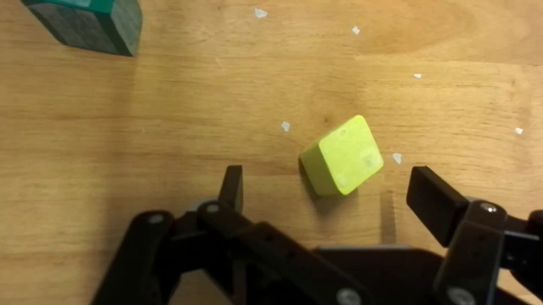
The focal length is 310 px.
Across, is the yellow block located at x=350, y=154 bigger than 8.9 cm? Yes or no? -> No.
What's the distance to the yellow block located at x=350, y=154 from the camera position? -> 5.7 in.
